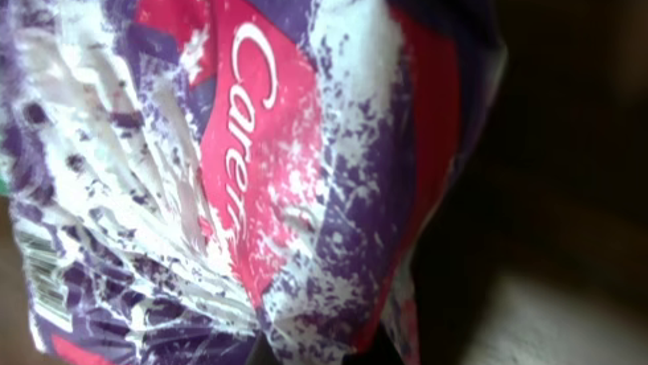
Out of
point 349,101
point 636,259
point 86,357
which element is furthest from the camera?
point 86,357

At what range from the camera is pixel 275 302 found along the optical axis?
68mm

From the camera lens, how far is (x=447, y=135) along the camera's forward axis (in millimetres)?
63

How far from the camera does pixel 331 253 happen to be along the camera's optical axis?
63 mm

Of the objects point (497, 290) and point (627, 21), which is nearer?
point (627, 21)

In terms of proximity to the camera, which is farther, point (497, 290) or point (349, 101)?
point (497, 290)

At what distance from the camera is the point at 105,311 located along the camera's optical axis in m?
0.136

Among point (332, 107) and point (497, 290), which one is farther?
point (497, 290)

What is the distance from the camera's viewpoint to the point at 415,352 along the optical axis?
0.109 meters

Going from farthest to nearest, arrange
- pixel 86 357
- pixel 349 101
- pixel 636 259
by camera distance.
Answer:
1. pixel 86 357
2. pixel 636 259
3. pixel 349 101

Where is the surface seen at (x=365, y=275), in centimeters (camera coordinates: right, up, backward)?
(0.6, -1.4, -6.3)

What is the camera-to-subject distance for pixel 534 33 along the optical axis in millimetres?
81

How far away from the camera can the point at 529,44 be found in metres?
0.082

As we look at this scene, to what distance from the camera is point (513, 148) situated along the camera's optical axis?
0.288ft

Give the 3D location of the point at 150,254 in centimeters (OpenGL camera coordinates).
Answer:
(-5.0, -2.1, -12.2)

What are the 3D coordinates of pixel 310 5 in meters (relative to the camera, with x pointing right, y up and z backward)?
(-0.002, 0.025, -0.060)

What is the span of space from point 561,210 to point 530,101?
22 millimetres

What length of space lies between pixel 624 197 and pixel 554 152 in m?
0.014

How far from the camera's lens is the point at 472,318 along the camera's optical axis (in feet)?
0.331

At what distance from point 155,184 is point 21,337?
1.159 feet

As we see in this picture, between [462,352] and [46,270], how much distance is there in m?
0.136

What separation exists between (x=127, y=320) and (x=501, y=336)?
0.107 m
